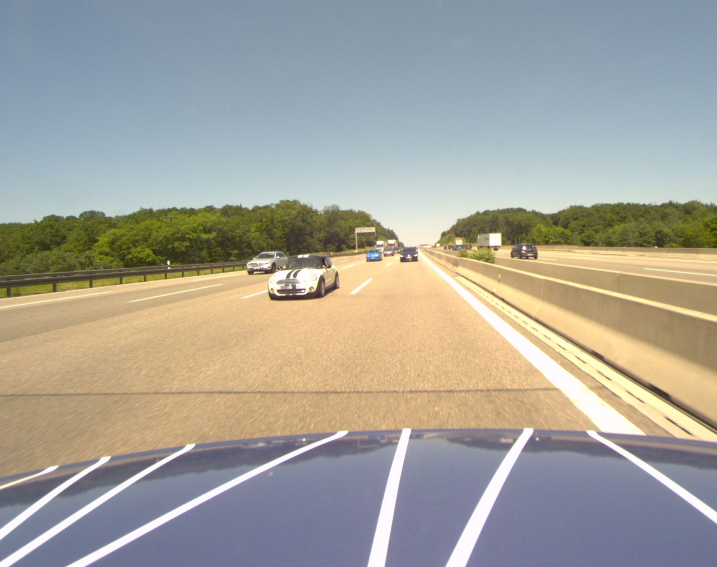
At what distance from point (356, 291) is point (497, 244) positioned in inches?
2741

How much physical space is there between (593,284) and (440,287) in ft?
18.9

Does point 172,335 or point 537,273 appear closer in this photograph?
point 172,335

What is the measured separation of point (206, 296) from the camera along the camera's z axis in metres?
14.7

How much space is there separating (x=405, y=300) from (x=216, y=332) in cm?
533

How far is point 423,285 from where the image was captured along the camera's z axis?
14.2m

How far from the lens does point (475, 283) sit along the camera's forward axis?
42.5ft

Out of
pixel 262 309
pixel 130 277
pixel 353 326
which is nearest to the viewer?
pixel 353 326

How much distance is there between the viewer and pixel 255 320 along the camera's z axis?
9.15m

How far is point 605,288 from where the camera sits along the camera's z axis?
729 cm

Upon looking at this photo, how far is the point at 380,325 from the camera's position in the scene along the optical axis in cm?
778

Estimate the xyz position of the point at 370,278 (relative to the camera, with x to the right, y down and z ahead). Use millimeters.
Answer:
(806, -331, 19563)

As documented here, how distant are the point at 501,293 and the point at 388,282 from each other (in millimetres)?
7882

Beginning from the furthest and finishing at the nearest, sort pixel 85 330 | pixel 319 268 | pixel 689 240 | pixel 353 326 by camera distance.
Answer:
pixel 689 240, pixel 319 268, pixel 85 330, pixel 353 326

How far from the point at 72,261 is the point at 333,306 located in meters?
90.5

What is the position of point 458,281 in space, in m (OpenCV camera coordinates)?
(4.24, -0.11, 14.54)

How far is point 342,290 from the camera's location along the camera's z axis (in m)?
14.5

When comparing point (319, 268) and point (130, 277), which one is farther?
point (130, 277)

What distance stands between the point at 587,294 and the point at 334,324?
5962 millimetres

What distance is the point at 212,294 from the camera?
49.6ft

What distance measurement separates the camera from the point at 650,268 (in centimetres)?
1738

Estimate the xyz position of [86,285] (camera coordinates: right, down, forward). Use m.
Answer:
(-16.24, -0.03, 24.62)

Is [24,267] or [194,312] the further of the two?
[24,267]
